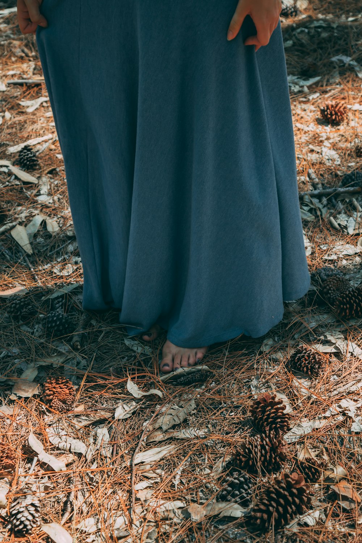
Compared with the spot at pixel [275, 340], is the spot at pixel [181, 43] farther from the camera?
nope
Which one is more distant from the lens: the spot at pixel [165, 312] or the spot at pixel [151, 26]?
the spot at pixel [165, 312]
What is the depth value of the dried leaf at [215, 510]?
808mm
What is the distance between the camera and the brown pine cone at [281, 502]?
787mm
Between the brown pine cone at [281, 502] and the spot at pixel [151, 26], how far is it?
642mm
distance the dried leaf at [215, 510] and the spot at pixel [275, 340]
331mm
